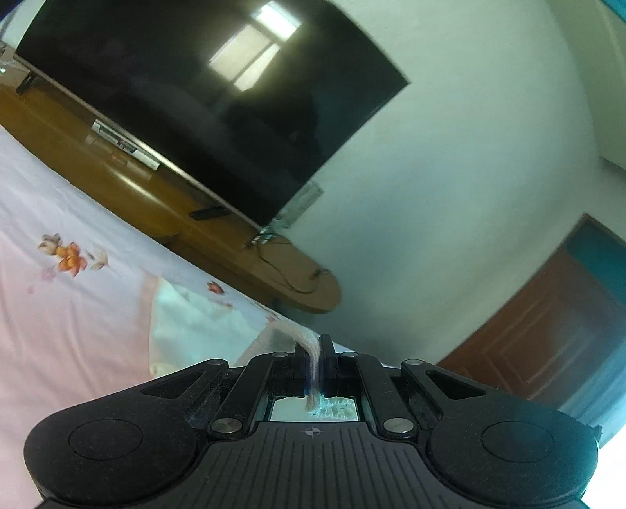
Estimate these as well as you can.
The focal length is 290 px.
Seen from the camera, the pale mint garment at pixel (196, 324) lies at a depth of 0.344m.
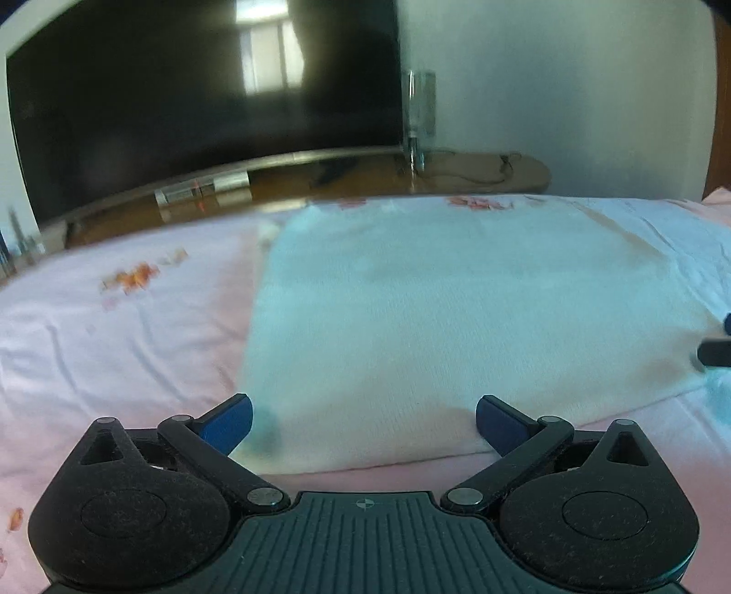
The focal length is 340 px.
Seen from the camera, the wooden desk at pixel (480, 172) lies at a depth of 0.801m.
